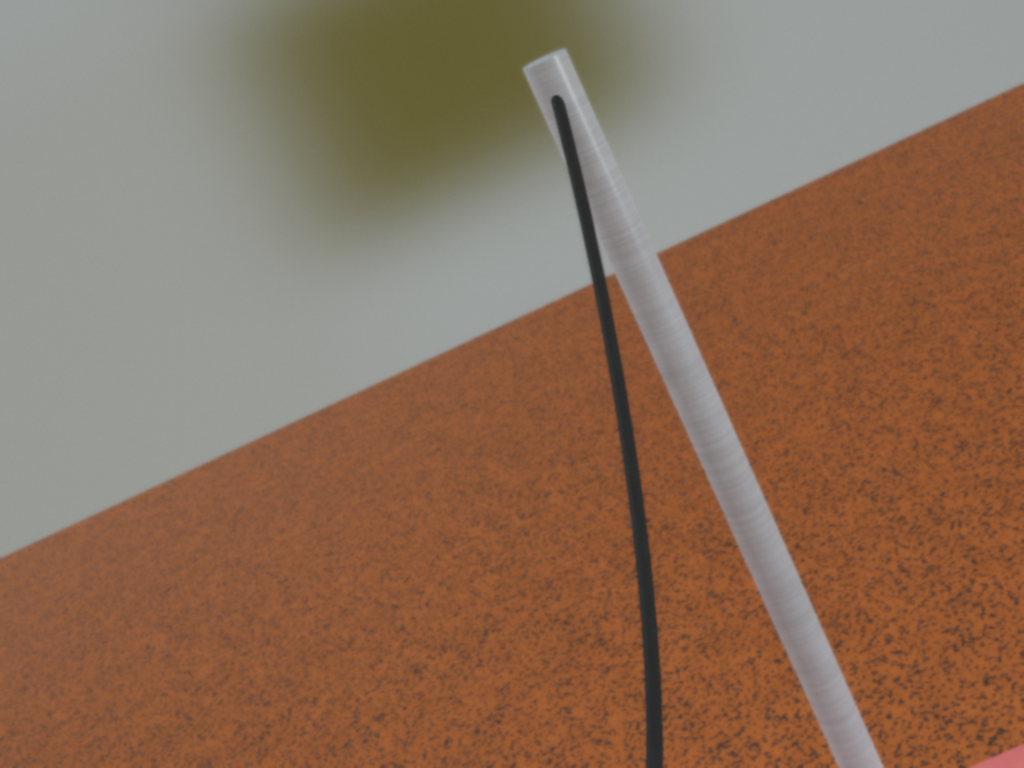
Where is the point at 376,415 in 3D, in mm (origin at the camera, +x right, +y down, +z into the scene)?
(-411, 96, 4551)

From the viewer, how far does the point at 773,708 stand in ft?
7.181

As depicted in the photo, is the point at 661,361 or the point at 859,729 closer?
the point at 661,361

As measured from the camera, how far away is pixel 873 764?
0.629 m

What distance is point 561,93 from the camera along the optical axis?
0.542 metres

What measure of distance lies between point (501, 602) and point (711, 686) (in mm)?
701

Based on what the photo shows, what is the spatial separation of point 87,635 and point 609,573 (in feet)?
5.468

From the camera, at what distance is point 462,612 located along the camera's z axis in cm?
297.4

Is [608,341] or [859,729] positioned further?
[859,729]

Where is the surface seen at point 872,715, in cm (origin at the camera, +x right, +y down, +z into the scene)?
(49.7, 45.7, 206.7)

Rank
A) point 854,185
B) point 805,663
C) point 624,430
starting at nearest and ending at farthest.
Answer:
1. point 624,430
2. point 805,663
3. point 854,185

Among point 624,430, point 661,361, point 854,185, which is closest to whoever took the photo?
point 624,430

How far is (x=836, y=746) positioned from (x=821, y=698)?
0.025m

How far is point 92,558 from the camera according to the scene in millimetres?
4501

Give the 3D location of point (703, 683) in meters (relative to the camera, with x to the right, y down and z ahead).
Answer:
(0.298, 0.467, 2.336)

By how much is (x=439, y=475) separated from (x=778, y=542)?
3.207 m

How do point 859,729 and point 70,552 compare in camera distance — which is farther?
point 70,552

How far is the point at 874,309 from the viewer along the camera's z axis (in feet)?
11.467

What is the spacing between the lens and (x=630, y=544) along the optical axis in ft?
9.567

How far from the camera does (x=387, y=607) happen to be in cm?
316.4

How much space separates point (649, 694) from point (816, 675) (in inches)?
8.56

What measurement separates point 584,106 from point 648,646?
8.33 inches

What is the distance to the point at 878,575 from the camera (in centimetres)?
239.9
